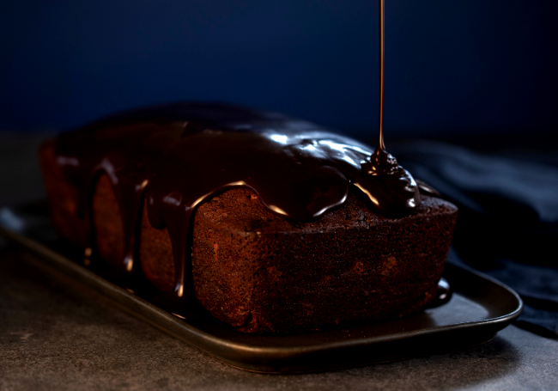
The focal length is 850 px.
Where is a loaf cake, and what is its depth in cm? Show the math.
Pixel: (249, 216)
Endpoints: (43, 168), (445, 258)
Apparent span = √((445 - 43)² + (258 - 168)²) = 412 px
True span ≈ 20.0 cm
Distance = focal length · true span / apparent span = 850 · 20.0 / 412 = 41.3 cm
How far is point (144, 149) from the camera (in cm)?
46.2
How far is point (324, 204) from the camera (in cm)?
39.0
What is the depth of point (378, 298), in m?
0.419
